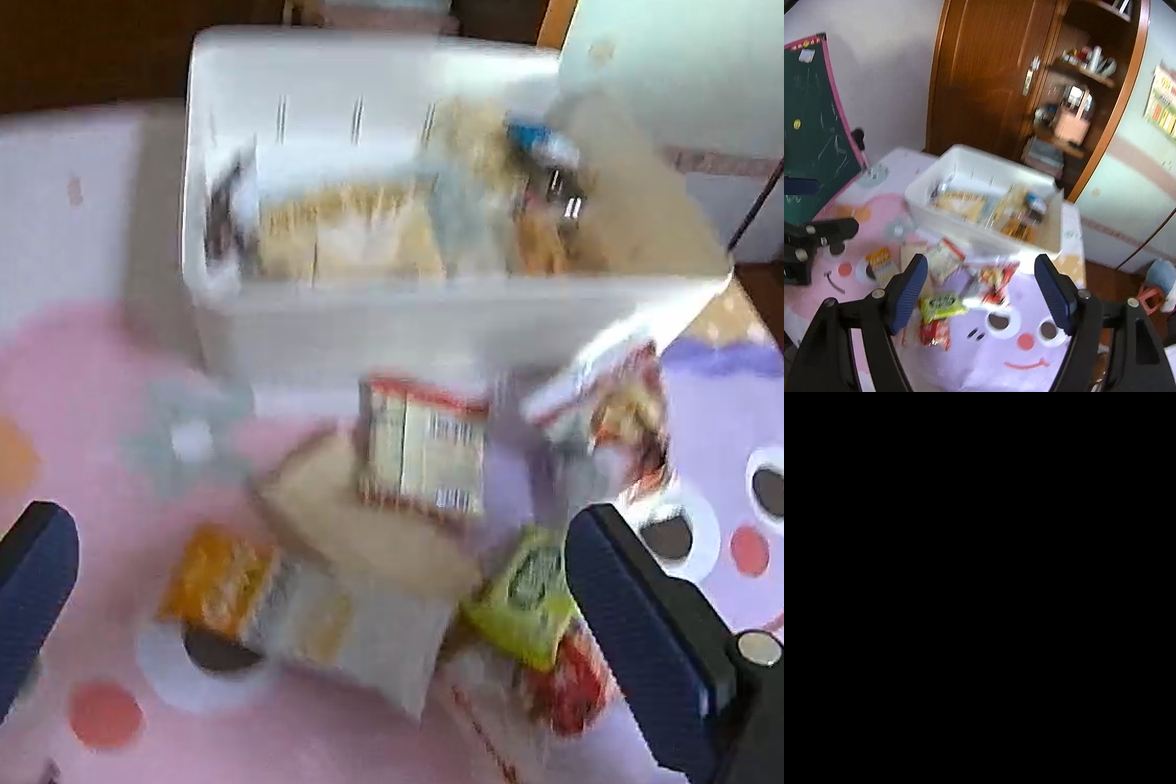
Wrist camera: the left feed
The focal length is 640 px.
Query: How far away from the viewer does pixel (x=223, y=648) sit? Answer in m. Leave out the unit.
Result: 0.272
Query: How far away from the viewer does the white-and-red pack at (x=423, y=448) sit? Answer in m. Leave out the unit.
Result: 0.324
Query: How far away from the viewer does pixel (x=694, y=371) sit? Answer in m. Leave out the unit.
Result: 0.417
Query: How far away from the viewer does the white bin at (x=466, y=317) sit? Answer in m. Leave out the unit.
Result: 0.317
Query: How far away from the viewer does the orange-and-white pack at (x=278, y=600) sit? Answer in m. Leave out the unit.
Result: 0.267
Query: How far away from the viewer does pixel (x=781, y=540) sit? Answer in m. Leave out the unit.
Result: 0.355
